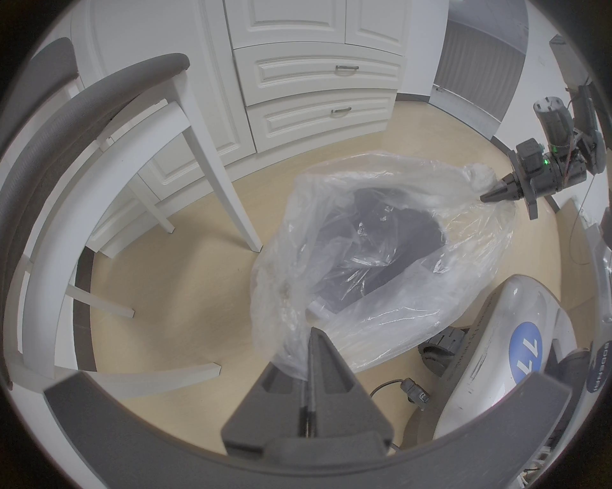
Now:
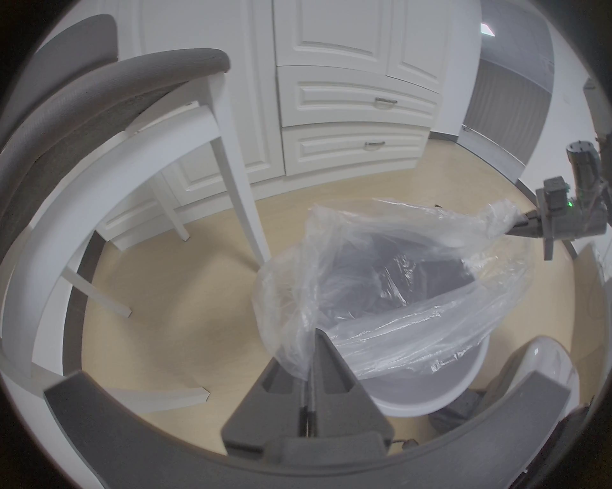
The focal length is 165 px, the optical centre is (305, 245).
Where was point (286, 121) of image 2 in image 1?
[249, 100]
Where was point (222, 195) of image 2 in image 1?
[200, 181]
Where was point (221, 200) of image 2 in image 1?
[199, 186]
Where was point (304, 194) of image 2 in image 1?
[278, 169]
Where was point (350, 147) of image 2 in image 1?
[316, 117]
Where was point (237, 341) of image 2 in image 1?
[237, 312]
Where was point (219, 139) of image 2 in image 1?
[189, 129]
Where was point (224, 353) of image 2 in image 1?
[227, 326]
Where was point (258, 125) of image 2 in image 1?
[223, 108]
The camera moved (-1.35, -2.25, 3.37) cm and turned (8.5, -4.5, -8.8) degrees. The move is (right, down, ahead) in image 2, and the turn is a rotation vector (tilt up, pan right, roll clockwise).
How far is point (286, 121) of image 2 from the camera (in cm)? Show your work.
In image 1: (249, 100)
Lens distortion: too large to triangulate
Depth ≈ 42.6 cm
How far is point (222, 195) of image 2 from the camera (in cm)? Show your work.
In image 1: (200, 181)
Lens distortion: too large to triangulate
Depth ≈ 55.2 cm
